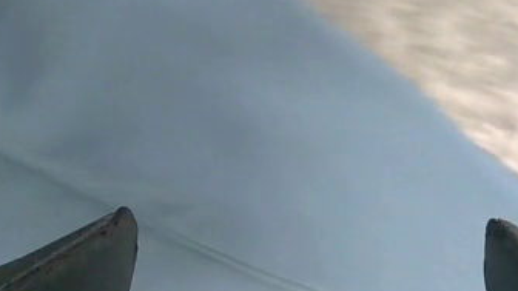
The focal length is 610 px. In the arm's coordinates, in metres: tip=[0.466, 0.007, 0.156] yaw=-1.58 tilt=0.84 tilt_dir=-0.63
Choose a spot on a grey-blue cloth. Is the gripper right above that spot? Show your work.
Grey-blue cloth: at (110, 57)
Going straight down, the gripper lands at: (148, 136)
Error right in the image ≈ -0.014 m
Error up in the image ≈ 0.034 m
Image right, in the arm's axes = (cos(yaw), sin(yaw)) = (cos(-1.58), sin(-1.58)) = (-0.009, -1.000)
Image up, in the arm's axes = (-sin(yaw), cos(yaw)) = (1.000, -0.009)
Move = error right · image right + error up · image up = -0.014 · (-0.009, -1.000) + 0.034 · (1.000, -0.009) = (0.034, 0.014) m
New position = tip + move = (0.466, 0.007) + (0.034, 0.014) = (0.500, 0.021) m
Distance to move = √(0.034² + 0.014²) = 0.037 m
Lined up (within 0.02 m)? 0.037 ≥ 0.02, so no
